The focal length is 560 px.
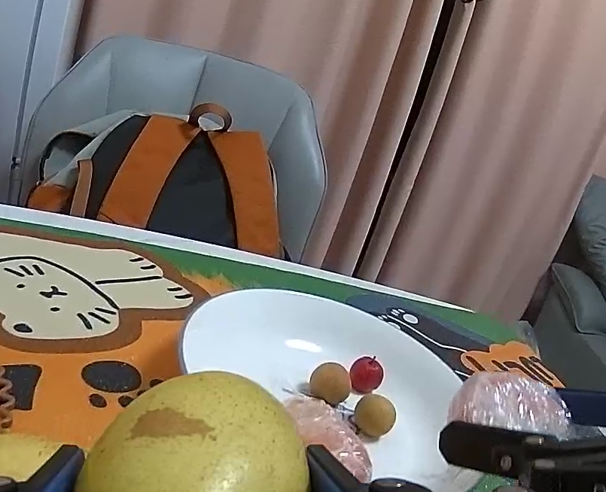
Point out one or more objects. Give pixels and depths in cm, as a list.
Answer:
- large yellow-green pear (193, 484): 10.2 cm
- small red fruit (366, 372): 38.4 cm

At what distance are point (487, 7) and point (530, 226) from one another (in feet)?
2.71

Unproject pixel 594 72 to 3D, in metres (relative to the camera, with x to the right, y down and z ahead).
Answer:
(1.095, -0.660, 1.805)

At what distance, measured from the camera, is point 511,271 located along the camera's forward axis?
2.07 m

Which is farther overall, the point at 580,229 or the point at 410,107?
the point at 580,229

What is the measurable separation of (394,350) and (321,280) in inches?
6.65

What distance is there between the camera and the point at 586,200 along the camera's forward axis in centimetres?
207.6

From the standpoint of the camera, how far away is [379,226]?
1.83m

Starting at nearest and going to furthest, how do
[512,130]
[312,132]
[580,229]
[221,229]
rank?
1. [221,229]
2. [312,132]
3. [512,130]
4. [580,229]

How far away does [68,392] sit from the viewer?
0.29m

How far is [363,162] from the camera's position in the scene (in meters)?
1.72

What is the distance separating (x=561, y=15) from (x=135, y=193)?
1647 millimetres

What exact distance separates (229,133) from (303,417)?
0.61 m

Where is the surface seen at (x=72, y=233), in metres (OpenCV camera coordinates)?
(-0.208, -0.015, 0.481)

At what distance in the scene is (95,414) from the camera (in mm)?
285

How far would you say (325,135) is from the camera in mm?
1692

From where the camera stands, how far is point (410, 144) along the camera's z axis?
1731mm

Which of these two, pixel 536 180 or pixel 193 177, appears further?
pixel 536 180
